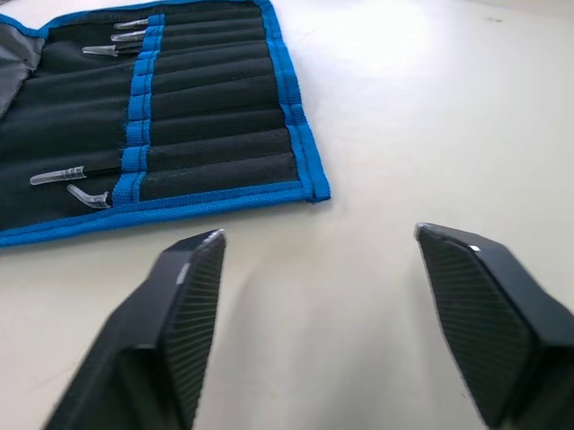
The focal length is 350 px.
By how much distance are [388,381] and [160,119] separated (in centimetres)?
14.4

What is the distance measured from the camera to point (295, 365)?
0.101 m

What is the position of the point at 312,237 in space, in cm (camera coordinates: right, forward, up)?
(0.9, 12.8, -0.8)

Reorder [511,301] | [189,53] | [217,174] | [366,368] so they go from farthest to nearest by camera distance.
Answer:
[189,53]
[217,174]
[366,368]
[511,301]

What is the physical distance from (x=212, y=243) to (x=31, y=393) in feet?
0.235

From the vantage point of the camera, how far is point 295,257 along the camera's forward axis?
123 millimetres

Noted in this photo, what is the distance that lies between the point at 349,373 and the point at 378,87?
141mm

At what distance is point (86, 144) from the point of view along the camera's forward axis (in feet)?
0.526

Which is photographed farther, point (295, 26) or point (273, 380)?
point (295, 26)

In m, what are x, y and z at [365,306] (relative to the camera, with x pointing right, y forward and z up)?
(0.024, 0.109, -0.028)

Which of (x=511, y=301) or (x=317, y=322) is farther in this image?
(x=317, y=322)

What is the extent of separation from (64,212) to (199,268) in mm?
94

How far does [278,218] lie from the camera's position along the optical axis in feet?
0.440

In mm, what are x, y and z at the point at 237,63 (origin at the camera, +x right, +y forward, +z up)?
(-27, 188, 81)

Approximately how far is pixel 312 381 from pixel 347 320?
21 mm

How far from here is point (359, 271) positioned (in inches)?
4.61

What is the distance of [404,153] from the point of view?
150mm

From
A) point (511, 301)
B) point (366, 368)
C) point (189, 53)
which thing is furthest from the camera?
point (189, 53)

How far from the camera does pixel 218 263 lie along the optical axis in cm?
9.8

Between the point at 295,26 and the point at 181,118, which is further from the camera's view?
the point at 295,26

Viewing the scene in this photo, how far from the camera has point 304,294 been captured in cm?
11.4

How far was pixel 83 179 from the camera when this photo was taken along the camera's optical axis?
14.7 centimetres

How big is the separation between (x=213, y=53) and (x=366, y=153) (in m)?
0.110
